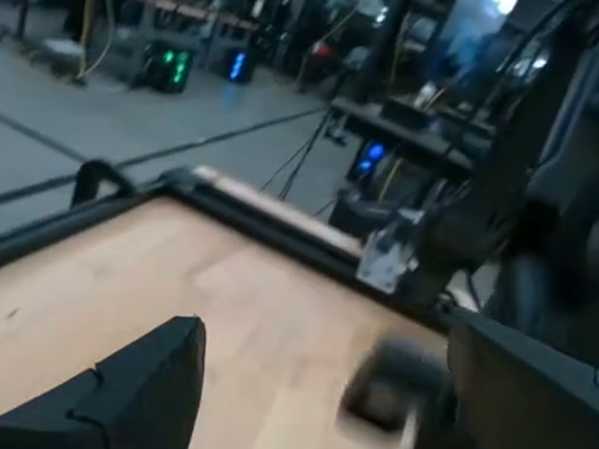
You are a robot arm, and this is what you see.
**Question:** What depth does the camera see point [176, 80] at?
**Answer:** Looks like 458cm.

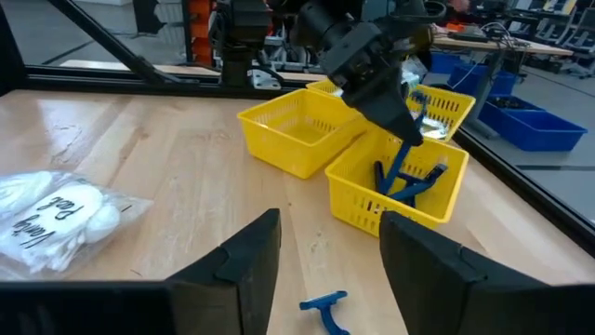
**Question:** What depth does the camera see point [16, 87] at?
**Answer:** Looks like 49cm.

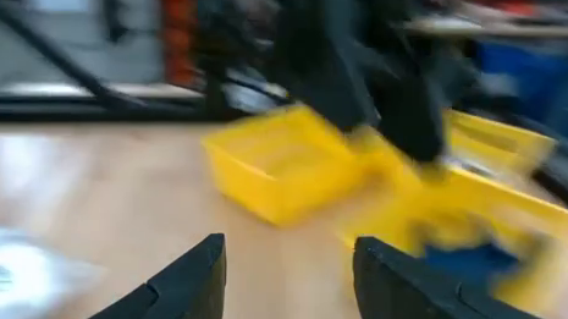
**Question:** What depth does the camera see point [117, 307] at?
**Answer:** Looks like 6cm.

